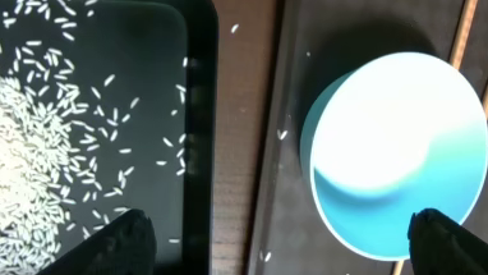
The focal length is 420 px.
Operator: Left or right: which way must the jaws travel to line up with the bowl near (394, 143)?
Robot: Right.
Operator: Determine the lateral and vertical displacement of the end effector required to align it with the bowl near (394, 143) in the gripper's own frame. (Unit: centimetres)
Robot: 7.8 centimetres right, 8.7 centimetres down.
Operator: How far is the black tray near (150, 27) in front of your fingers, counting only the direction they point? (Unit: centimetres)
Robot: 15.0 centimetres.
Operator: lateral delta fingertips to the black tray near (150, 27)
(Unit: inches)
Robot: 2.8 inches left.
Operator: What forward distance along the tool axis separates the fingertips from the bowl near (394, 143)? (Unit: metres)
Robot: 0.165 metres.
